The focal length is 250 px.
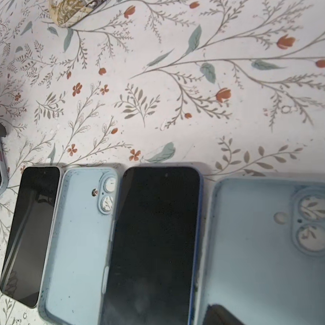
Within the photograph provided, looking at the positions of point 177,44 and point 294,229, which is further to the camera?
point 177,44

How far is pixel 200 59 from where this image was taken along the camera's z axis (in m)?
0.25

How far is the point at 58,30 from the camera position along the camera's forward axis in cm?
35.6

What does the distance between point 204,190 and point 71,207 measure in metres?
0.13

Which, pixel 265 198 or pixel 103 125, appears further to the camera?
pixel 103 125

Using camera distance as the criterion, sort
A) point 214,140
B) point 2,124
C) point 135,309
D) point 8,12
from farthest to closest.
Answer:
point 8,12, point 2,124, point 214,140, point 135,309

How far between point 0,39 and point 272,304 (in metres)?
0.55

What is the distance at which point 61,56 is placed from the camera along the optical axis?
1.102 feet

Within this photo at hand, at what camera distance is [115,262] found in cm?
21.0

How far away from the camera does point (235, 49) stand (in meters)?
0.24

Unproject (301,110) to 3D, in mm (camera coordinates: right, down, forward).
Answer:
(91, -33, 211)

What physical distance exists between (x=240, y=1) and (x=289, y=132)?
12.7 centimetres

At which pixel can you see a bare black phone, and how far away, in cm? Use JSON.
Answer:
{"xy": [31, 232], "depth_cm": 24.7}

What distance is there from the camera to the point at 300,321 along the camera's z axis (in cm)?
16.9

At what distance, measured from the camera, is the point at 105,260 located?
0.704ft

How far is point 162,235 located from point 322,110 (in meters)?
0.13

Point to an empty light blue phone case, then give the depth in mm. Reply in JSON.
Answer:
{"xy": [80, 250], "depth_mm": 227}

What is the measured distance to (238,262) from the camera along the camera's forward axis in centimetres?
18.8

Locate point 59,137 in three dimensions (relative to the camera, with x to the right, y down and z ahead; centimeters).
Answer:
(-12.9, -3.1, 28.9)
